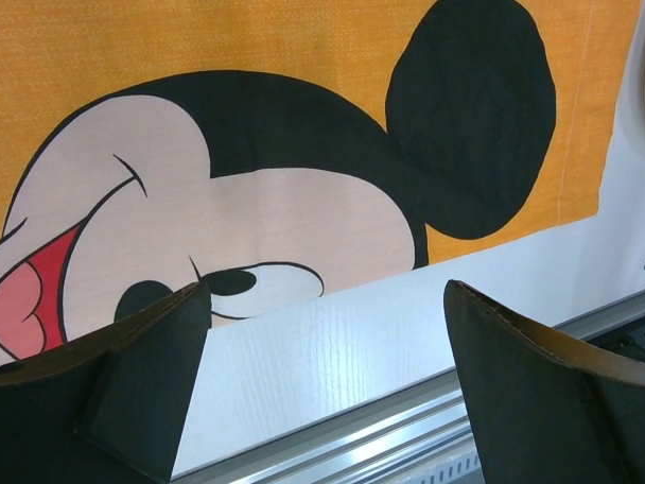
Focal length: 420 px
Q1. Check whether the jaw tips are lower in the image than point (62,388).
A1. No.

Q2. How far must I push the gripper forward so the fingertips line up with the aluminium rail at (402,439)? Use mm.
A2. I'd say 21 millimetres.

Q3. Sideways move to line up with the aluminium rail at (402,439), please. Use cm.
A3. Maybe 7.2 centimetres to the right.

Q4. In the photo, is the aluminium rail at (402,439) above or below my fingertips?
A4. The aluminium rail at (402,439) appears below the fingertips in the photo.

